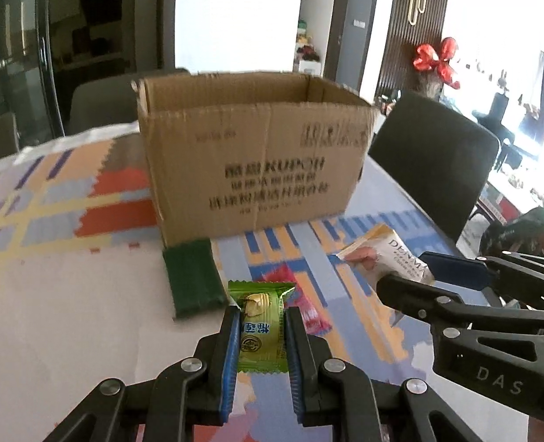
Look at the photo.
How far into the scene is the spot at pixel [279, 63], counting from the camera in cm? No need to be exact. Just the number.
125

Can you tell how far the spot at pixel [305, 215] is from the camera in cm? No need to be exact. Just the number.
32

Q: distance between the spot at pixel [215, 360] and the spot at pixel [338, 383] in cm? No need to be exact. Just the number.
4

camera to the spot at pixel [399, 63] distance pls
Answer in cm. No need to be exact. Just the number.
205

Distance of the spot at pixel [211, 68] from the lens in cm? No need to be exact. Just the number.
118

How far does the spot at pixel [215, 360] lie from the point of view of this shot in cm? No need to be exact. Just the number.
8

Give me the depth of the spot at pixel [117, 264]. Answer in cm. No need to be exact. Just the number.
25

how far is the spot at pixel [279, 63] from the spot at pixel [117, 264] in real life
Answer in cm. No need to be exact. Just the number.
135

